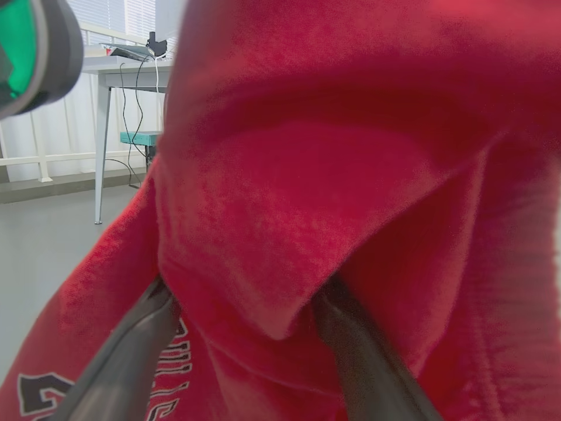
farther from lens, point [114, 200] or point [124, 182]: point [124, 182]
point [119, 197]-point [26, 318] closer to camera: point [26, 318]
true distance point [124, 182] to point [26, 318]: 1.81 m
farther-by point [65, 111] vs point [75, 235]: 1.06 m
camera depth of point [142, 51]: 1.18 m
